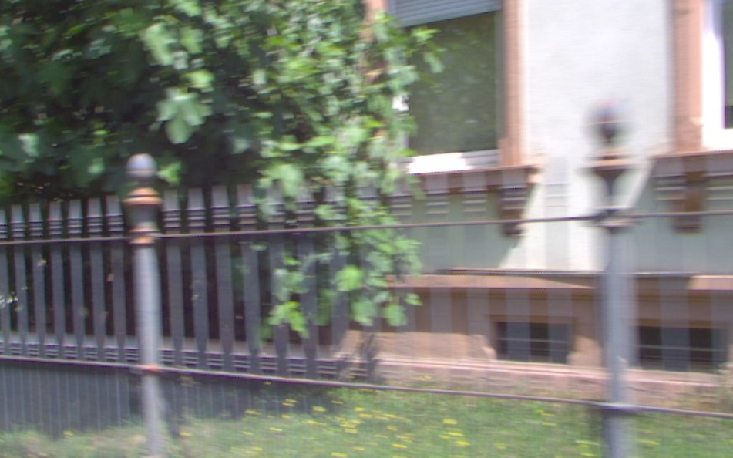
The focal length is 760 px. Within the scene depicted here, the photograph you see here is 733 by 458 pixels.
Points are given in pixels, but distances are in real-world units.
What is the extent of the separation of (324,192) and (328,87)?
94 centimetres

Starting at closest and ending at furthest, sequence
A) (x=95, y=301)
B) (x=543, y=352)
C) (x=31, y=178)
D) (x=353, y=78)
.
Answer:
1. (x=31, y=178)
2. (x=353, y=78)
3. (x=543, y=352)
4. (x=95, y=301)

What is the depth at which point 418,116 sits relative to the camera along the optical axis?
6797 millimetres

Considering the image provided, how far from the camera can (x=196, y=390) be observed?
6105mm

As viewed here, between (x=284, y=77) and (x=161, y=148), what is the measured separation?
1.15m

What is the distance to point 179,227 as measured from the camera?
335cm

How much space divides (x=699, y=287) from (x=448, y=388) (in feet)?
6.39

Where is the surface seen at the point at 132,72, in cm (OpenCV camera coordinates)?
(-123, -79, 393)

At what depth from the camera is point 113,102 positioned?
443 centimetres

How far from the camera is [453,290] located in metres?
6.03

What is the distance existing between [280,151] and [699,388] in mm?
3203

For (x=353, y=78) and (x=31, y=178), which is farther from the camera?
(x=353, y=78)

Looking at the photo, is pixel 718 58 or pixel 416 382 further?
pixel 416 382

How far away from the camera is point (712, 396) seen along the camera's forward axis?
514cm

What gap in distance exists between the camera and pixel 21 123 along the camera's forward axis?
4.34 metres

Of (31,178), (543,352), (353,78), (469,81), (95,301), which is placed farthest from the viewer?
(95,301)

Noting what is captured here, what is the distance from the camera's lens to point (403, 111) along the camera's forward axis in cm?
657

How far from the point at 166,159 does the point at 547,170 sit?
291cm

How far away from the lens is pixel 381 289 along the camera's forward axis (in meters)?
4.94

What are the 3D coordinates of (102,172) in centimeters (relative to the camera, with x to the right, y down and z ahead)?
(-149, -31, 420)

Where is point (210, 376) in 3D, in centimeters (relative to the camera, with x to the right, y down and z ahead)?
(-133, 121, 631)

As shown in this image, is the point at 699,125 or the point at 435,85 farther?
the point at 435,85

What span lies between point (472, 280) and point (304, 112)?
1.83 meters
